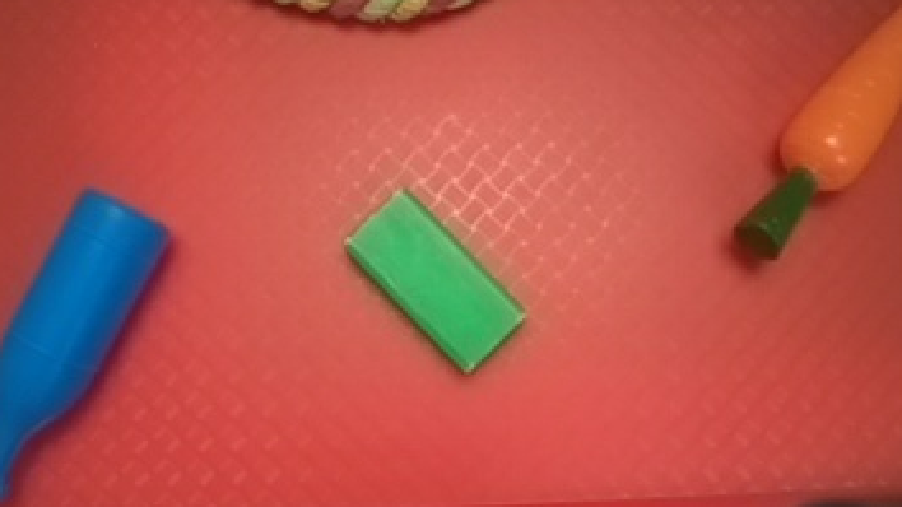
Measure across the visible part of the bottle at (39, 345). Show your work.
True size ≈ 3.2 cm
Edge pixels: (8, 329), (95, 376)
Size in pixels = √((95 - 8)² + (376 - 329)²) = 99 px
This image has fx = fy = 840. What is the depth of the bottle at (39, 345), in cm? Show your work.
Distance from the camera = focal length × true size / size in pixels = 840 × 3.2 / 99 = 27.2 cm
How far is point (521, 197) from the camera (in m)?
0.297
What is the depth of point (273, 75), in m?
0.298
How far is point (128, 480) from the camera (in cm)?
28.6
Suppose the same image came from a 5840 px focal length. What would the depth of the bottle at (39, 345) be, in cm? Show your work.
Distance from the camera = focal length × true size / size in pixels = 5840 × 3.2 / 99 = 188.8 cm
